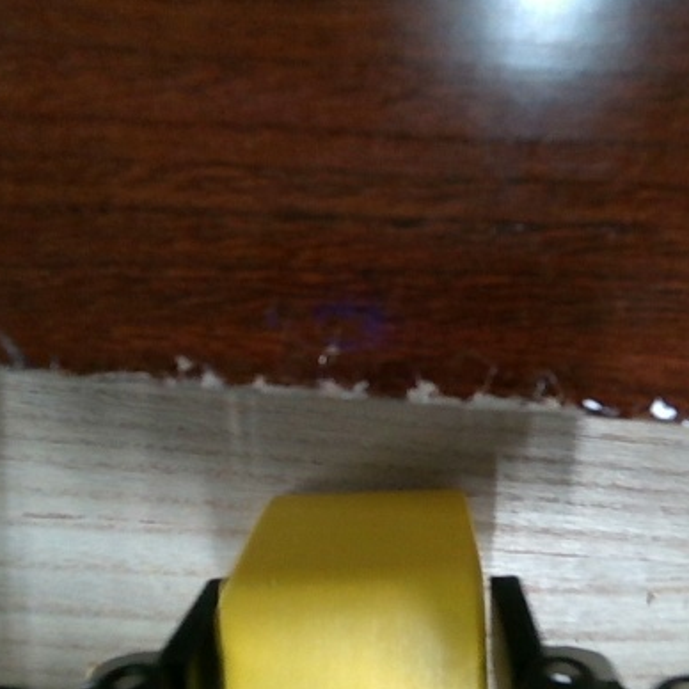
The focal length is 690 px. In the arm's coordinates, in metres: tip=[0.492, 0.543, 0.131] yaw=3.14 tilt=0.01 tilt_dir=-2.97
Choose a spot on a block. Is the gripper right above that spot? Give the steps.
Block: at (352, 640)
Going straight down, the gripper lands at: (364, 608)
Error right in the image ≈ 0.000 m
Error up in the image ≈ 0.013 m, after correcting for the viewing angle (in raw pixels, the point is below the landing spot)
Image right, in the arm's axes = (cos(yaw), sin(yaw)) = (cos(3.14), sin(3.14)) = (-1.000, 0.002)
Image up, in the arm's axes = (-sin(yaw), cos(yaw)) = (-0.002, -1.000)
Move = error right × image right + error up × image up = 0.000 × (-1.000, 0.002) + 0.013 × (-0.002, -1.000) = (0.000, -0.013) m
Goal = tip + move = (0.492, 0.543) + (0.000, -0.013) = (0.492, 0.530) m
Distance to move = √(0.000² + (-0.013)²) = 0.013 m
Lined up (within 0.02 m)? 0.013 < 0.02, so yes
